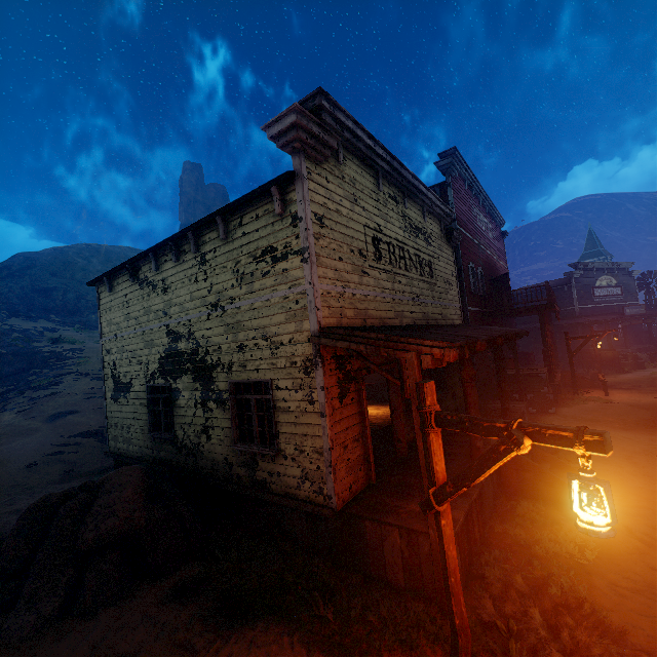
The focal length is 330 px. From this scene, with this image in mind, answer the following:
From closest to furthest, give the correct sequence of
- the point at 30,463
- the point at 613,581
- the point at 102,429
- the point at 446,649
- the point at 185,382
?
the point at 446,649 < the point at 613,581 < the point at 185,382 < the point at 30,463 < the point at 102,429

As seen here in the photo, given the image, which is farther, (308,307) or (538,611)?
(308,307)

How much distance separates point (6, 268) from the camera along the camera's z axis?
4134cm

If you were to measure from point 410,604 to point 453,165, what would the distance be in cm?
1680

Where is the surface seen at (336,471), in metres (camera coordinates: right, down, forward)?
(0.14, 2.56, 5.88)

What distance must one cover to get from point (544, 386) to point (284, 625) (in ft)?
46.1

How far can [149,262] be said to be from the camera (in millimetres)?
9688

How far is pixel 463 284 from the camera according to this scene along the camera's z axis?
15.4 metres

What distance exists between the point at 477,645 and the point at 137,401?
1017 cm

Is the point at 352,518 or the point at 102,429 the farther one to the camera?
the point at 102,429

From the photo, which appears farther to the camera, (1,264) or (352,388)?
(1,264)

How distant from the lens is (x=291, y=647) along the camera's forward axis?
4352 mm

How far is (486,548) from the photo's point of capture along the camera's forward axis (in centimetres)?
575

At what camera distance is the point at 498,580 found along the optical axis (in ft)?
16.7

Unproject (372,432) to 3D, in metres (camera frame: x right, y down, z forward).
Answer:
(1.39, 3.32, 10.45)

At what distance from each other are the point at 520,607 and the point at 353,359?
14.4ft

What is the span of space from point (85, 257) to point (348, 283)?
55.1 meters

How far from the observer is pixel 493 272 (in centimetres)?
2233

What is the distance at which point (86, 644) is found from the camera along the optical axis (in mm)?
4727

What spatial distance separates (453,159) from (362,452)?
14624mm

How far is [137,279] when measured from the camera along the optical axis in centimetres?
1017

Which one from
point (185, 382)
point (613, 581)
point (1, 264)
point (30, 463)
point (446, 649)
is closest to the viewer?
point (446, 649)

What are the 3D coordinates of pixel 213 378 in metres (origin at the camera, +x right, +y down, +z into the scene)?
(-2.78, 1.20, 7.91)
